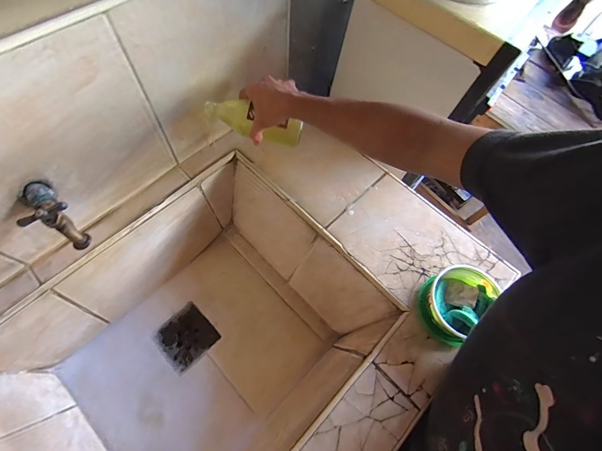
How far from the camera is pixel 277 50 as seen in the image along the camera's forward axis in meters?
0.609

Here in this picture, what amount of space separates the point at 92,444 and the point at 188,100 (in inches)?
24.78

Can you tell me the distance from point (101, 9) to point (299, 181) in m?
0.388

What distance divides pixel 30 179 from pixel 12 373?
1.221 ft

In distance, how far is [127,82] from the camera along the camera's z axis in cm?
43.2

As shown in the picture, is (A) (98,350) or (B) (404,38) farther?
(A) (98,350)

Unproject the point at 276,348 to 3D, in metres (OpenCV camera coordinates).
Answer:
(-0.051, 0.261, 0.649)

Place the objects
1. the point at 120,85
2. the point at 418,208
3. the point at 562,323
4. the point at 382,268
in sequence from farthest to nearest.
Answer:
the point at 418,208, the point at 382,268, the point at 120,85, the point at 562,323

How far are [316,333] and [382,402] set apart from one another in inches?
8.80

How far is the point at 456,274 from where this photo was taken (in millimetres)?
533

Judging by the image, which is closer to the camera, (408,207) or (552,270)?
(552,270)

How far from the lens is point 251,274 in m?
0.709

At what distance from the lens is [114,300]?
62.2 cm

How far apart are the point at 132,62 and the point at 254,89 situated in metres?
0.172

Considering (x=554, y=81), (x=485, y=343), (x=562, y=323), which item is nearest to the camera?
(x=562, y=323)

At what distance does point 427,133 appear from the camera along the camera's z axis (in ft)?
1.111

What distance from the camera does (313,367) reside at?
0.627m

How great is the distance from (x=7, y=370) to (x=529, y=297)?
786mm

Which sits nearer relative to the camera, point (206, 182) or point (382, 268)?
point (382, 268)

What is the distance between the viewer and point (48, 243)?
20.51 inches

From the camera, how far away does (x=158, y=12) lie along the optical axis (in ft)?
1.318

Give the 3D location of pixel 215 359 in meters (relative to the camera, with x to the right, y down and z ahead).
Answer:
(-0.177, 0.277, 0.632)

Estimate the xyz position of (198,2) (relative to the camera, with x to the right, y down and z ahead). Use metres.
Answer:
(-0.145, -0.312, 0.431)
